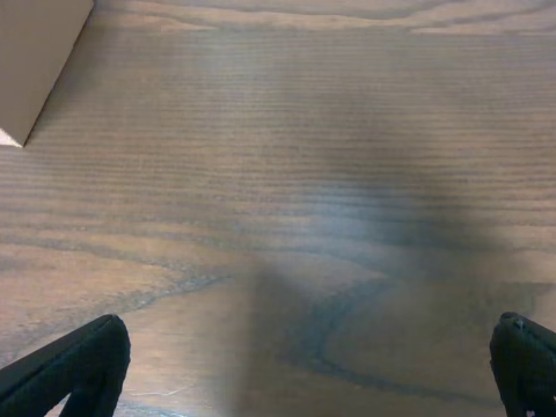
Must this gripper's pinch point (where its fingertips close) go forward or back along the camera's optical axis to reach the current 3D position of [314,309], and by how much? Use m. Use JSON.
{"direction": "forward", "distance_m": 0.081}

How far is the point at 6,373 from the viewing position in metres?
0.07

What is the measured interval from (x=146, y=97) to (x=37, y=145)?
0.225 ft

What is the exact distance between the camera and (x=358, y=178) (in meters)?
0.21

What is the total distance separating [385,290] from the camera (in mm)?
178

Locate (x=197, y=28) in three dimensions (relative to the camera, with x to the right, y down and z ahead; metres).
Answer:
(-0.057, -0.129, 0.272)

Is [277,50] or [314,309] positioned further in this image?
[277,50]

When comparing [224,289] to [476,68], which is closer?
[224,289]

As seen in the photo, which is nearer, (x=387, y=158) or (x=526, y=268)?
(x=526, y=268)

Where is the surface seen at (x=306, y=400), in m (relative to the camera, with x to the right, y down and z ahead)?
(0.012, 0.082, 0.159)

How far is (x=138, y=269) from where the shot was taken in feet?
0.63

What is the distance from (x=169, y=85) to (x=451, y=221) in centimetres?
19.1

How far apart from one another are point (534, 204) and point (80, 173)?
25.2cm

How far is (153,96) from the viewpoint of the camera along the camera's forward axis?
0.24 m

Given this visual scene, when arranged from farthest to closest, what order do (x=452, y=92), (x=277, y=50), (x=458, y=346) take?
1. (x=277, y=50)
2. (x=452, y=92)
3. (x=458, y=346)

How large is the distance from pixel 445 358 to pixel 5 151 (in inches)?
10.41

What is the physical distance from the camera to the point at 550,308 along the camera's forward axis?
0.17 m

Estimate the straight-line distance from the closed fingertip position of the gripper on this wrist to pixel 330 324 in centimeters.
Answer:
8.2

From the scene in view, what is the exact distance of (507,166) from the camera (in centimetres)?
20.3

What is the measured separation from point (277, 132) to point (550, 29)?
0.699ft

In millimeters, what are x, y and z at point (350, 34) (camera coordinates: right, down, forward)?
(51, -123, 261)

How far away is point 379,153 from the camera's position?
0.21 meters

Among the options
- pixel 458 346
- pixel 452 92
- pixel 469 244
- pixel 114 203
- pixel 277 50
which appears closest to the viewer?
pixel 458 346

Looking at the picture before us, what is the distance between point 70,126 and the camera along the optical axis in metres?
0.24

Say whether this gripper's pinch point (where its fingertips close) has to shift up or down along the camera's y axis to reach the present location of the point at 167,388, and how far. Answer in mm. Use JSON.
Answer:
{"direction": "down", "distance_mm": 43}

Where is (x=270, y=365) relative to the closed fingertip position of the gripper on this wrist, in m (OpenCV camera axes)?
(-0.010, 0.035, 0.072)

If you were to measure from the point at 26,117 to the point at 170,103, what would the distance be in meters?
0.08
